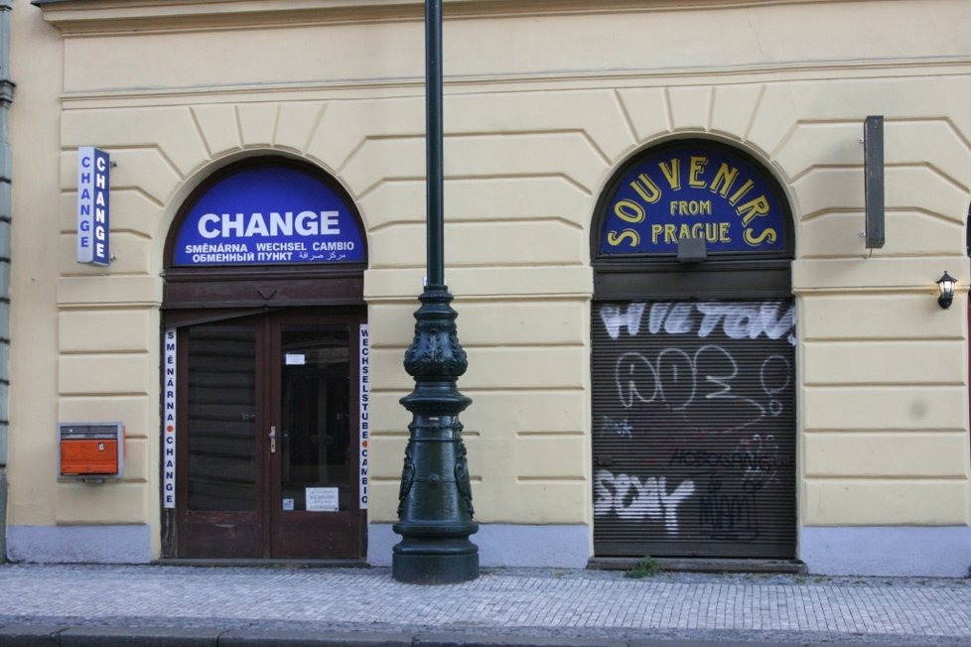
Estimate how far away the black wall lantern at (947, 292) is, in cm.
990.6
